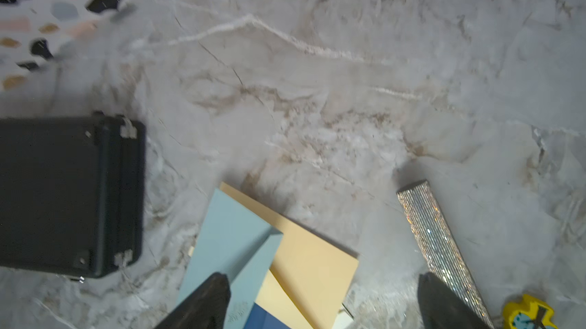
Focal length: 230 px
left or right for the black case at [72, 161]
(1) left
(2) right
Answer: 1
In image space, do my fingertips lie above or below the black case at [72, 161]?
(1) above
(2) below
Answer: 2
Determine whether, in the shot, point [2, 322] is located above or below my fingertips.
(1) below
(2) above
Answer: 1
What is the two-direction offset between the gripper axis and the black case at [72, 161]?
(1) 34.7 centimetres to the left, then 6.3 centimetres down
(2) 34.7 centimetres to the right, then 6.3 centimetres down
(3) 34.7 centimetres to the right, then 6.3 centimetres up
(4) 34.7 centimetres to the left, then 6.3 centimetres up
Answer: 1
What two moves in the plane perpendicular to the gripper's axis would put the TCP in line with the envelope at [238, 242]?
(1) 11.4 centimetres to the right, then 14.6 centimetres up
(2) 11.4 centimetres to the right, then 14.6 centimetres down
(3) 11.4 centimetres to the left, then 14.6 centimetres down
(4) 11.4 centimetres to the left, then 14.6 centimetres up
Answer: 3
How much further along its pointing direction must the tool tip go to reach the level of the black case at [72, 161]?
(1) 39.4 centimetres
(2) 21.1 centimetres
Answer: 2
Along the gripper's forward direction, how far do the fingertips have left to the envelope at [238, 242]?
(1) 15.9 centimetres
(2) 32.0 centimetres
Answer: 1
